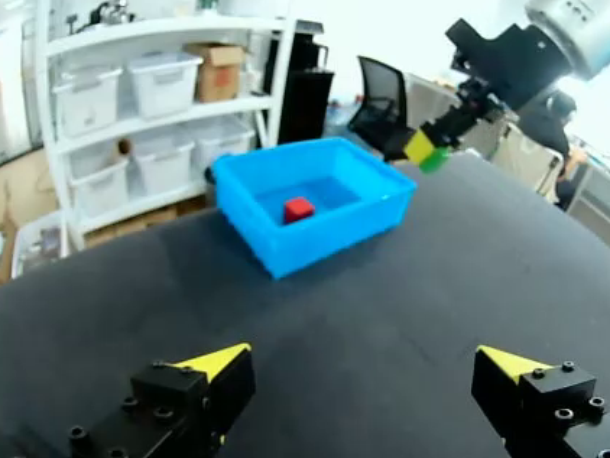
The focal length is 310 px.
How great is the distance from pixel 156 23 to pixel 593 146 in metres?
3.277

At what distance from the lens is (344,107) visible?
7.107ft

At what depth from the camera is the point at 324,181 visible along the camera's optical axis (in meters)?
0.511

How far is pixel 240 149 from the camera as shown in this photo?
153.6cm

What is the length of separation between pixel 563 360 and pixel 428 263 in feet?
0.773

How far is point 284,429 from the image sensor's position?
0.205 m

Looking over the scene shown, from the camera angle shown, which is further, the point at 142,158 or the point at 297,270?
the point at 142,158

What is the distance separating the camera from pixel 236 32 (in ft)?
4.934

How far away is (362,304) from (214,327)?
157 mm

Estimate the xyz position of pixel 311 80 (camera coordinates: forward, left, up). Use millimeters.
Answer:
(1605, -8, 849)

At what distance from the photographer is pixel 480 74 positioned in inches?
8.40

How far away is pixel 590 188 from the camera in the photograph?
178.1 centimetres

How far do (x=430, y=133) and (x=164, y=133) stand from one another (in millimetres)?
1463

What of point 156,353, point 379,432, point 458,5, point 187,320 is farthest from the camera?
point 458,5

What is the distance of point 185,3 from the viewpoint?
3.353 ft

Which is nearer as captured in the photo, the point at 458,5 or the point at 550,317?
the point at 550,317

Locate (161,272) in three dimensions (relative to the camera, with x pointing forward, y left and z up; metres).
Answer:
(0.317, 0.165, -0.047)

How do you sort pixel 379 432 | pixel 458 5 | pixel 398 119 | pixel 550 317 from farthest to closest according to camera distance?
pixel 458 5, pixel 398 119, pixel 550 317, pixel 379 432

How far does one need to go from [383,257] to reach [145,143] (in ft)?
4.400

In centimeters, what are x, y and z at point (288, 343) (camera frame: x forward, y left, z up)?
(27.1, 1.8, -10.6)

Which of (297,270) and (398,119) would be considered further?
(398,119)

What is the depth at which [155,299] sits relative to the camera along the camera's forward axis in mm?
287

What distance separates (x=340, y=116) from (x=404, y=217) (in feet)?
5.703
